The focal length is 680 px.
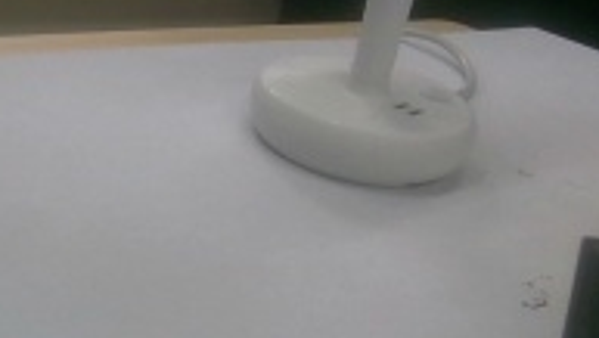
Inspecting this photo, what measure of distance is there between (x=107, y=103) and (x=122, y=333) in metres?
0.185

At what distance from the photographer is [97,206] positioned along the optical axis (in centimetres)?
26.8

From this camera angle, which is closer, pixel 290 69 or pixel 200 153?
pixel 200 153

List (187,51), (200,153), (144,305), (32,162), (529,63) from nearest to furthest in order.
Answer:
(144,305)
(32,162)
(200,153)
(187,51)
(529,63)

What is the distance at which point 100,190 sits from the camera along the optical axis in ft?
0.921

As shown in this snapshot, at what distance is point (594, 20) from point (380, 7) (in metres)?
0.770

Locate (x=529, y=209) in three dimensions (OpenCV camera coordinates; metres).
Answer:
(0.110, 0.021, 0.352)

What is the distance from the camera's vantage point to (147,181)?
29.5 cm

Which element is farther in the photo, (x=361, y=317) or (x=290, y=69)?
(x=290, y=69)

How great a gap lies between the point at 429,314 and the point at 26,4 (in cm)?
144.4

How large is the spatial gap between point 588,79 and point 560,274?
337 mm

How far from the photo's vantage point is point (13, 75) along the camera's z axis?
369 millimetres

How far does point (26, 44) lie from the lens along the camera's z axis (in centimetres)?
48.0

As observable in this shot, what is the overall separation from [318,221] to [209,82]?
0.159 metres

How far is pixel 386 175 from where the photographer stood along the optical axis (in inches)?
13.01

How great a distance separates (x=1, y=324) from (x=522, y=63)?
1.663 ft

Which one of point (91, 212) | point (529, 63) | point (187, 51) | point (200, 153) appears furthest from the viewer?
point (529, 63)

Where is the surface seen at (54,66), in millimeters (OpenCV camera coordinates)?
(-147, -62, 392)

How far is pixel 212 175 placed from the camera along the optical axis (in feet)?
1.029

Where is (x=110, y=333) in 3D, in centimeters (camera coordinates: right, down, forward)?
(-6.0, 5.2, 20.4)

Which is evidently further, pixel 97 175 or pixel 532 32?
pixel 532 32

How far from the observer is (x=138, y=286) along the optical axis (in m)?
0.228

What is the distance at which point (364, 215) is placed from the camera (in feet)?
1.017
